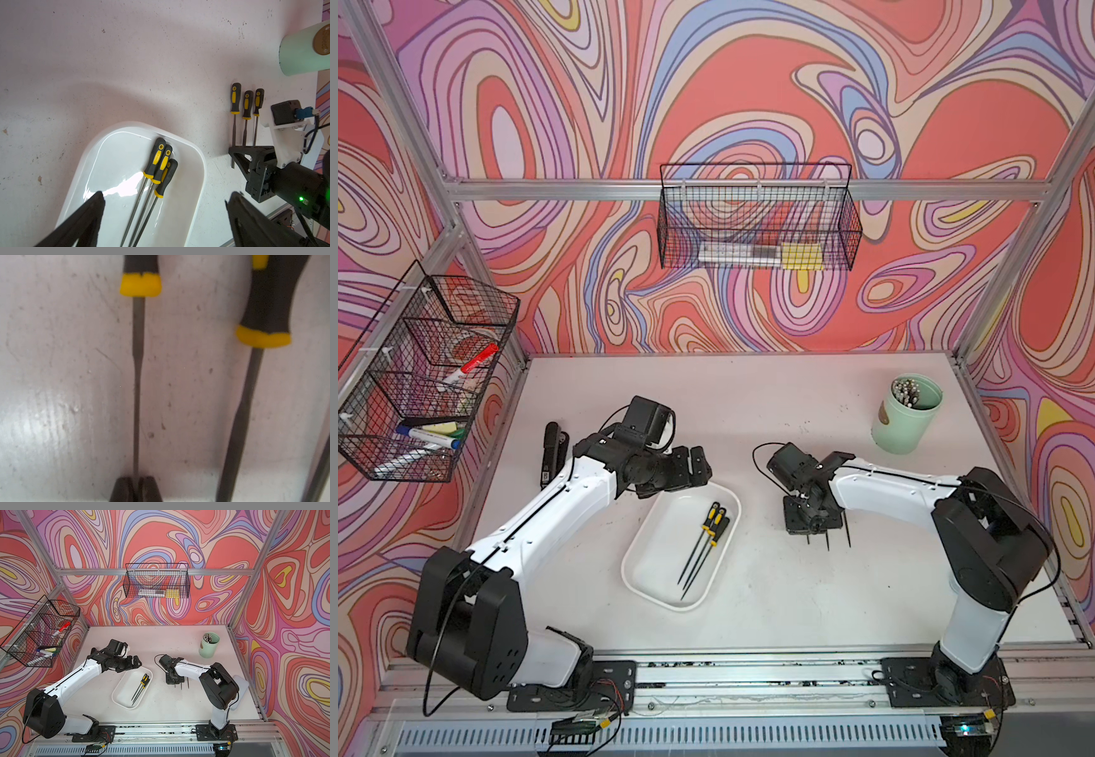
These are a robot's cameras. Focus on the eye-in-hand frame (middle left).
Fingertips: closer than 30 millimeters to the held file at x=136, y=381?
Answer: No.
